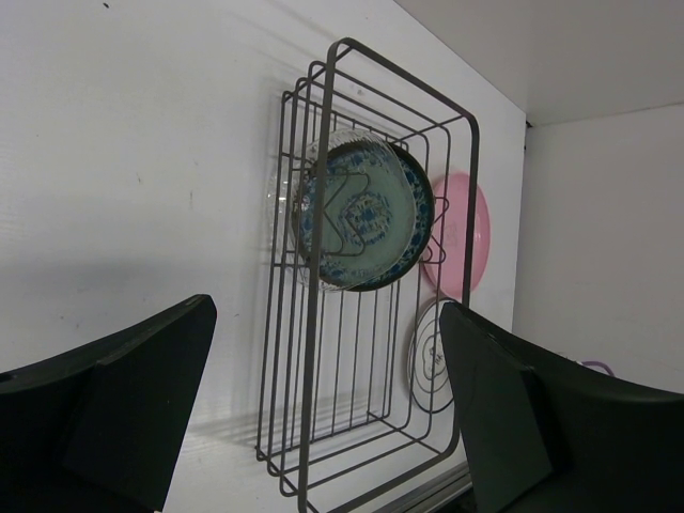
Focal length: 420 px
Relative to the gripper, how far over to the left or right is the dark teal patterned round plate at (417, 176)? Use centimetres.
7.4 to the right
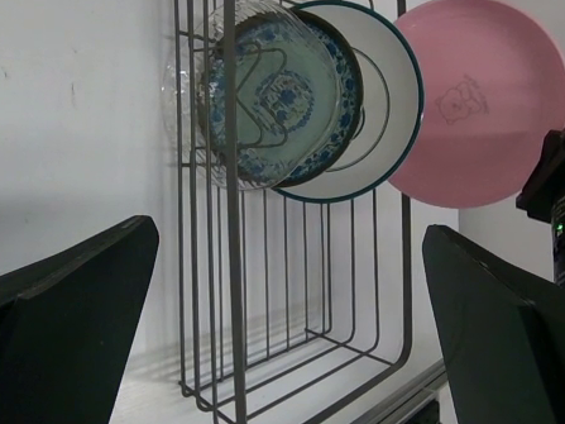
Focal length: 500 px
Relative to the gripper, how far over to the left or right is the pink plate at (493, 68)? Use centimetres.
17.9 to the right
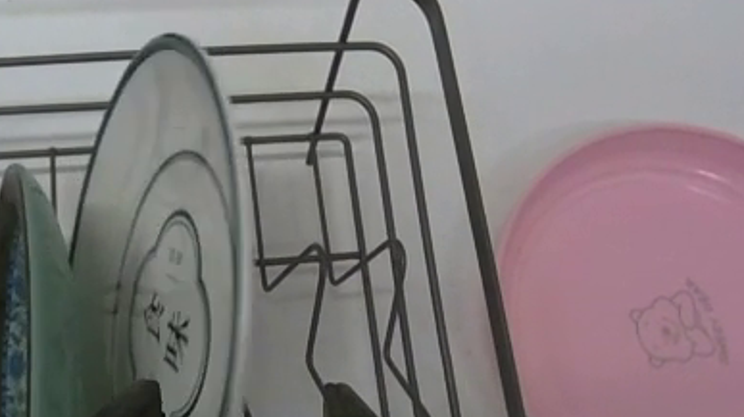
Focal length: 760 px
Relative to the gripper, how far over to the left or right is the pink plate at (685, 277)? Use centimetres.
21.3 to the right
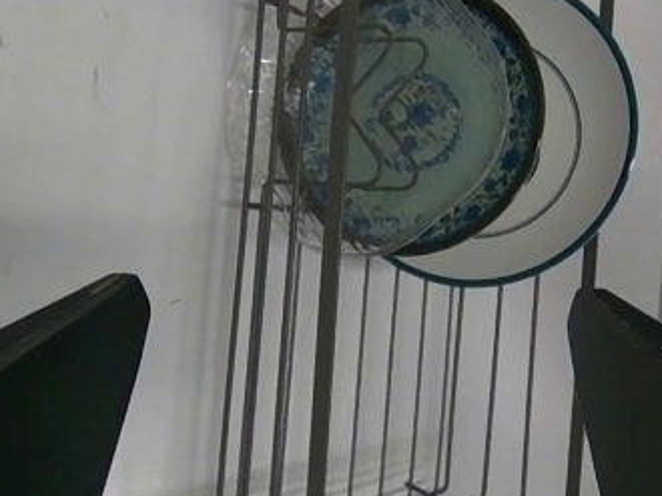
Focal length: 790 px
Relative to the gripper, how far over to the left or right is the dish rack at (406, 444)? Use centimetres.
2.0 to the right
